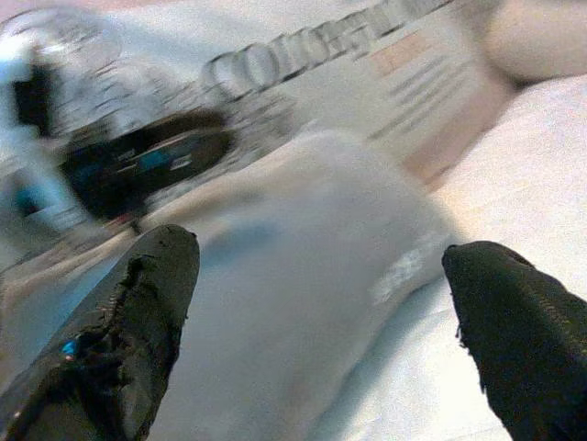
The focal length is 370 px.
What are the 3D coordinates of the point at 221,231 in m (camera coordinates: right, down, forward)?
(-0.052, 0.010, 0.268)

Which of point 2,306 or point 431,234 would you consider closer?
point 2,306

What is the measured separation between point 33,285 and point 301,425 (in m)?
0.207

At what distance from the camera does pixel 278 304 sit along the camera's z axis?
0.847ft

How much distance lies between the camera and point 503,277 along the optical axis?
0.077 metres

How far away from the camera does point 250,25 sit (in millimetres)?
456

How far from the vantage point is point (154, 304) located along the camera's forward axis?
0.074 m

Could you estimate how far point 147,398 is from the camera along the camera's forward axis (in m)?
0.067

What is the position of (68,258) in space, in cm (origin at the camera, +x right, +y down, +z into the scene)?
(-15.7, 2.9, 25.7)

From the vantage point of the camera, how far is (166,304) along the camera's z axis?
7.8cm

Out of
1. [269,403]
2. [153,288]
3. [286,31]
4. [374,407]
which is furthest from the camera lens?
[286,31]

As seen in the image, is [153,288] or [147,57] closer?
[153,288]

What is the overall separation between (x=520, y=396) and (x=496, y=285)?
0.070ft

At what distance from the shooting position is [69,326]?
62 mm

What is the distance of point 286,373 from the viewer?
24.9cm

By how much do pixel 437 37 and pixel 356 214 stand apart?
0.553m

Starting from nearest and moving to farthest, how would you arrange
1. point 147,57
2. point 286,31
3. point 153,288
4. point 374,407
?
point 153,288, point 374,407, point 147,57, point 286,31

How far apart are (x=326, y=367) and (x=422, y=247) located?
5.56 inches

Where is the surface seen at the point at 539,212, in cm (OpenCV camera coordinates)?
(29.1, -0.6, 43.8)

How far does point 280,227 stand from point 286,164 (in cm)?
6.6

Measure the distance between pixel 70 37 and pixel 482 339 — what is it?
41.6 centimetres

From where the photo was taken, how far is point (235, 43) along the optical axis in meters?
0.438

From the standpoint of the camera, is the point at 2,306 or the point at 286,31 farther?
the point at 286,31
